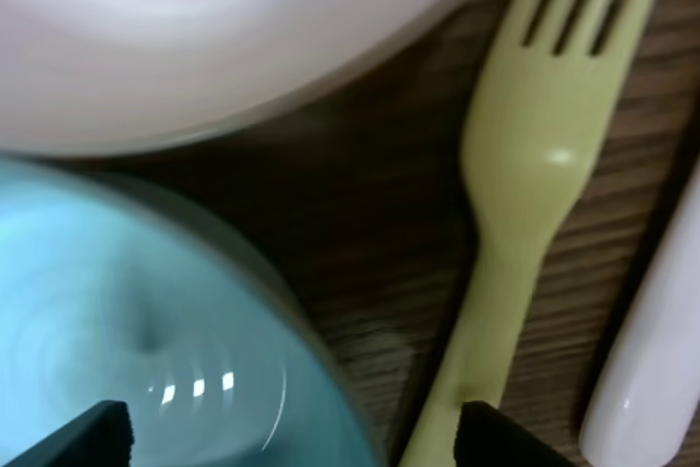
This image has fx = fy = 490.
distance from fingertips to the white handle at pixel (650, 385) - 8.1 centimetres
